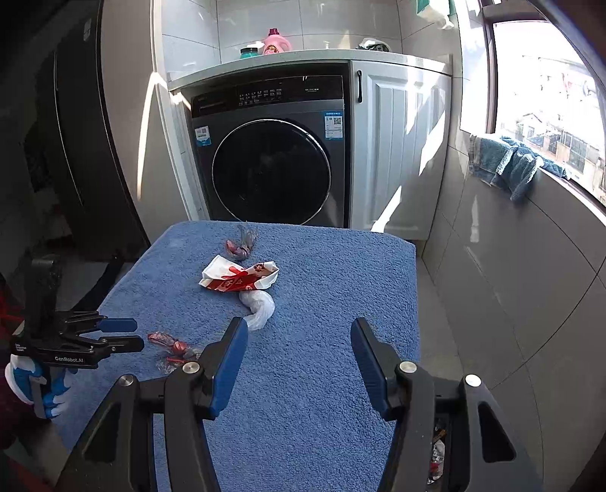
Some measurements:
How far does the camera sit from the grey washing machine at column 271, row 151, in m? 0.783 m
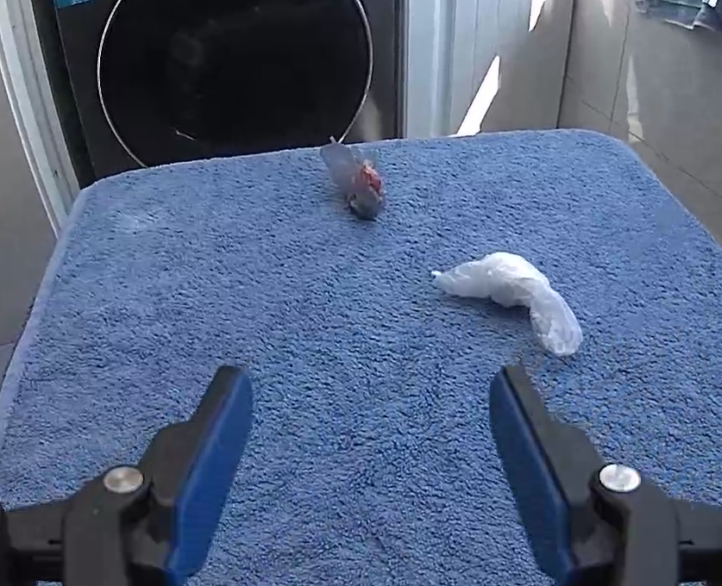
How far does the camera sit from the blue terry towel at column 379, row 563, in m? 0.236 m
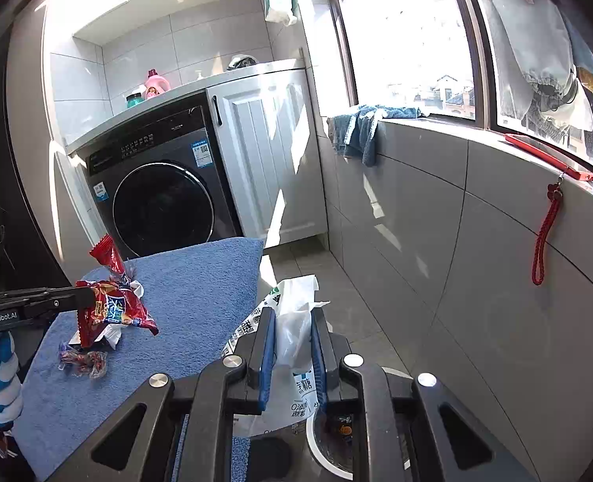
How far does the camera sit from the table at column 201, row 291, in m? 0.421 m
